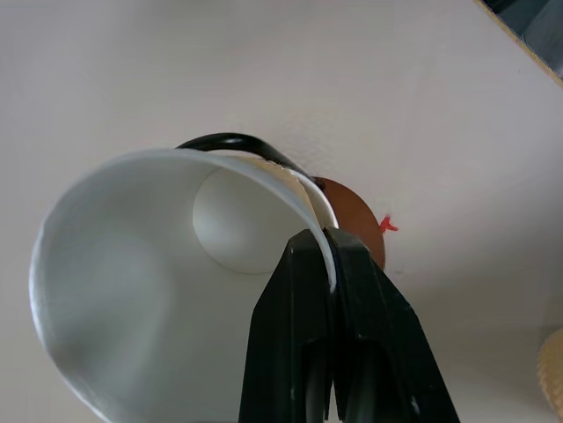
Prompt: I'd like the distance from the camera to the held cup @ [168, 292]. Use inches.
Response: 5.0 inches

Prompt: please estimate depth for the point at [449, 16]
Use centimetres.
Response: 23.4 centimetres

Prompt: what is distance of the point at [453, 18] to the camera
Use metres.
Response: 0.232 metres

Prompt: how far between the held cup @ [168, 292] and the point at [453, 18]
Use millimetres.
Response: 249 millimetres

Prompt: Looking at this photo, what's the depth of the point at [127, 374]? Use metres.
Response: 0.090 metres

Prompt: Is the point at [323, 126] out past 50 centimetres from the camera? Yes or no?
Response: no

